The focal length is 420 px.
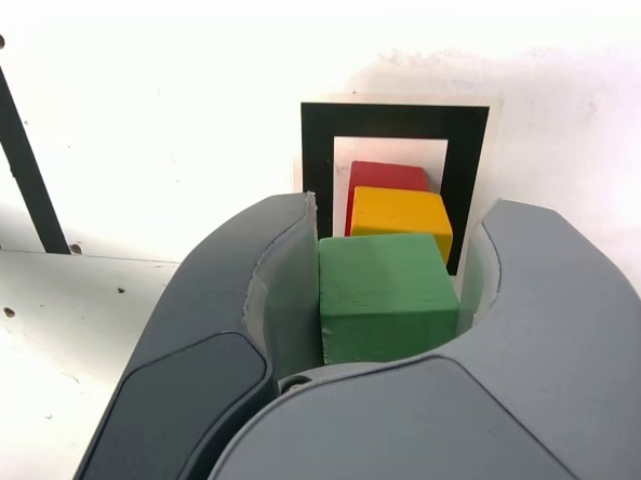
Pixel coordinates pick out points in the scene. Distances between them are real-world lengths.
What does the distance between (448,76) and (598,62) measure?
0.227 feet

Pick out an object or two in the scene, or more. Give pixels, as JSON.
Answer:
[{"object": "green cube", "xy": [386, 295]}]

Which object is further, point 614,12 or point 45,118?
point 45,118

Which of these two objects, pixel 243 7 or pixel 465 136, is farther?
pixel 465 136

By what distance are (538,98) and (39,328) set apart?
0.39 metres

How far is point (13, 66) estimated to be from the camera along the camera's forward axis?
0.23 m

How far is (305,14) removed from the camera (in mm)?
203

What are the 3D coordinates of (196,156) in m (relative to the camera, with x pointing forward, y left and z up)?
(0.248, 0.074, 0.050)

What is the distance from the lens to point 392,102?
0.722 feet

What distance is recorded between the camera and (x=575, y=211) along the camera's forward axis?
0.24 m

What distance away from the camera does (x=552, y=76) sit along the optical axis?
20.6cm

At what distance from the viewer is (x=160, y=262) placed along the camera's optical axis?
292 mm

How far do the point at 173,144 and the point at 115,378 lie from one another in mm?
235

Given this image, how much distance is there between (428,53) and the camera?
0.21 meters

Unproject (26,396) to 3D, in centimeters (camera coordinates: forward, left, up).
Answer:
(39.4, 28.0, -14.9)

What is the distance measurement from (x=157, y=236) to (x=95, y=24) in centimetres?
12.8

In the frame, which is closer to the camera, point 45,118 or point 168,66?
point 168,66

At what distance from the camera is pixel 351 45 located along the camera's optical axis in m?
0.21
